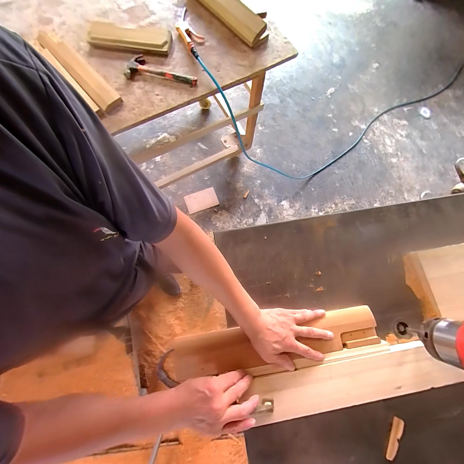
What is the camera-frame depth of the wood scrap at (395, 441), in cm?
42.5
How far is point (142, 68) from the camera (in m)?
0.80
